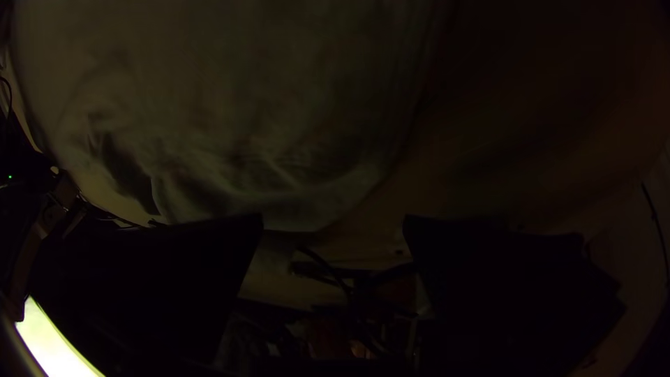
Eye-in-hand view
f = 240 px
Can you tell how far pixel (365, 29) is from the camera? 7.0 centimetres
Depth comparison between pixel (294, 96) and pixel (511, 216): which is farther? pixel (511, 216)
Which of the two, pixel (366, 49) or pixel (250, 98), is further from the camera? pixel (250, 98)
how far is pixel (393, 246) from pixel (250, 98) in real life 15.8 centimetres
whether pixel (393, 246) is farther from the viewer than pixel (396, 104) yes
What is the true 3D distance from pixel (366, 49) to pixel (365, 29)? 0.7 centimetres
